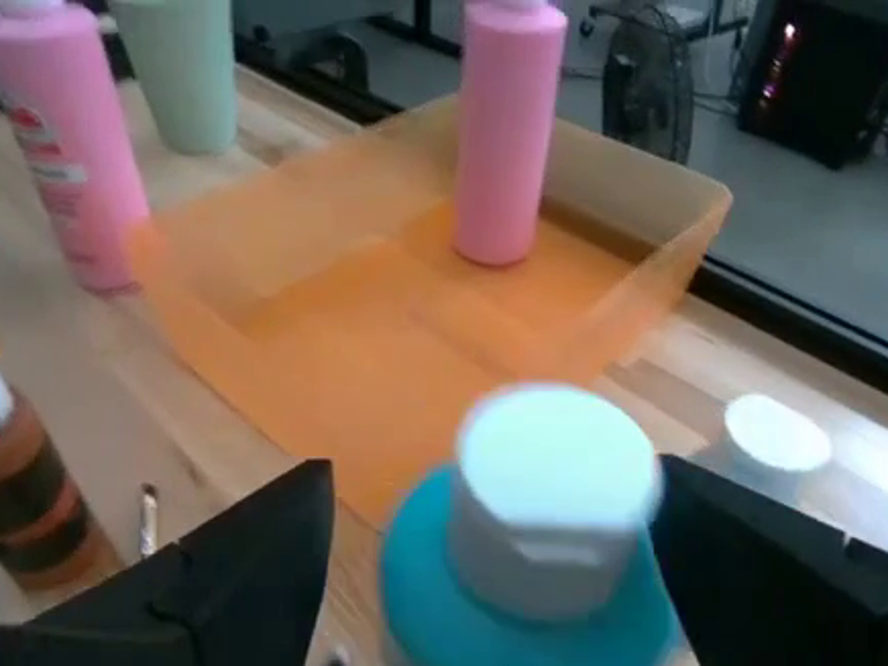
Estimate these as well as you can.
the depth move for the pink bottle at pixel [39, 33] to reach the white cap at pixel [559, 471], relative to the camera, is closer
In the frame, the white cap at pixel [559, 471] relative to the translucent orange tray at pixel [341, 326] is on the right.
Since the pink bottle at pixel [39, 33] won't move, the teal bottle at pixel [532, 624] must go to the left in the image to meet it.
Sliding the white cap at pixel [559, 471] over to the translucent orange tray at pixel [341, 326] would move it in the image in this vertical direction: up.
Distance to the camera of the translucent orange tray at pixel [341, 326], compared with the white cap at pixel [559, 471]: farther.
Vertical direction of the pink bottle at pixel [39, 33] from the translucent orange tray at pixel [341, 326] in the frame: up
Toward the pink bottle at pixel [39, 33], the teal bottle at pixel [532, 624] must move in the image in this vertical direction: up.
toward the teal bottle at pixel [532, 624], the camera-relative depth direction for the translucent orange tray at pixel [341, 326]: closer
